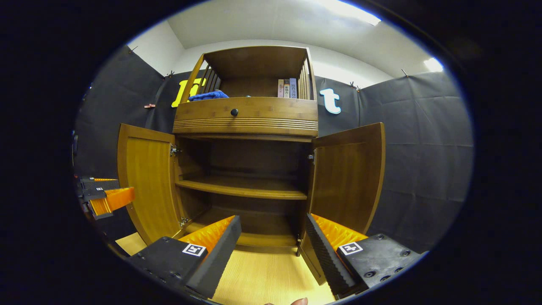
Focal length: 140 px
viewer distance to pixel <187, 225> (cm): 48.5
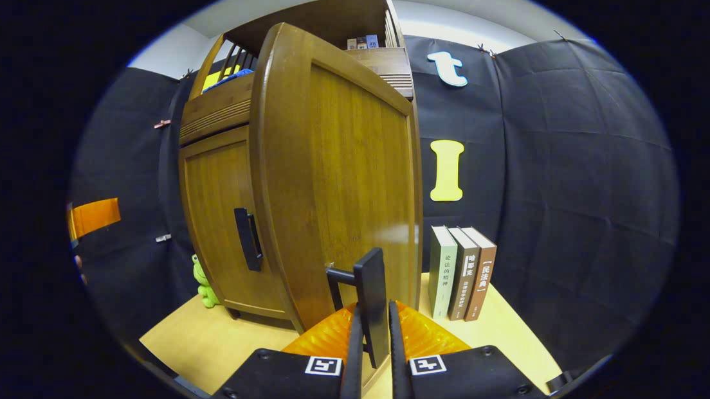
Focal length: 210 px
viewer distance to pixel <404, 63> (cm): 31.0
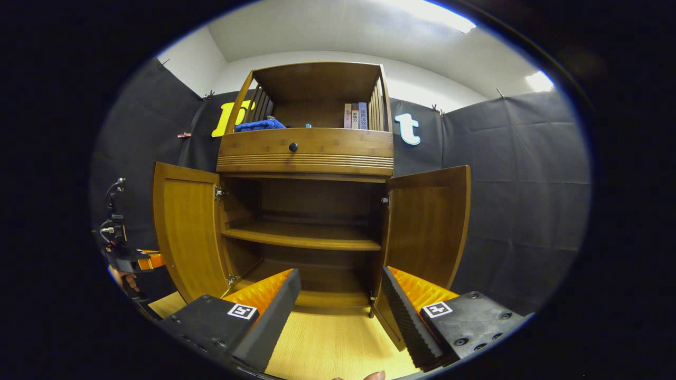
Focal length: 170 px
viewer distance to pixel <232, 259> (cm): 50.9
